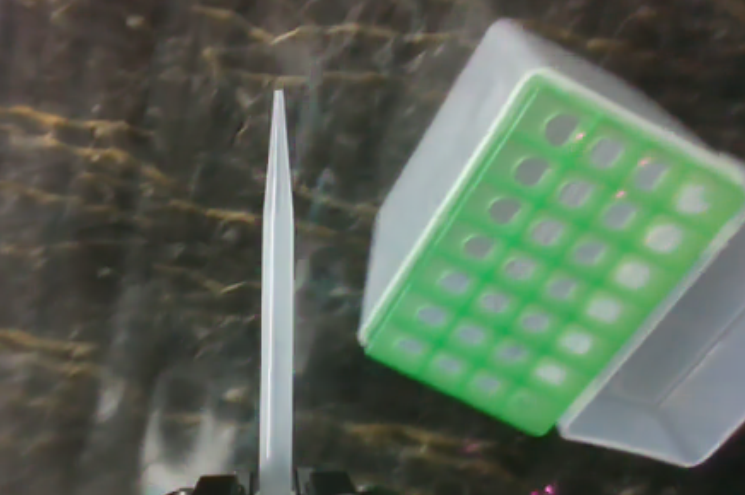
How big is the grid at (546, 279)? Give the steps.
True size ≈ 12.1 cm
Opposite edges: (468, 403), (641, 130)
Apparent size = √((641 - 468)² + (403 - 130)²) = 323 px
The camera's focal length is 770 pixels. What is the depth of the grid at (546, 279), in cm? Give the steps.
Distance = focal length × true size / apparent size = 770 × 12.1 / 323 = 28.8 cm
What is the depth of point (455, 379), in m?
0.308
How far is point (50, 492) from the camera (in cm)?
55.1
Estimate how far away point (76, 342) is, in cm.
49.0
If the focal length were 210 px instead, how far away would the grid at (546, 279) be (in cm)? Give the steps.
Distance = focal length × true size / apparent size = 210 × 12.1 / 323 = 7.9 cm
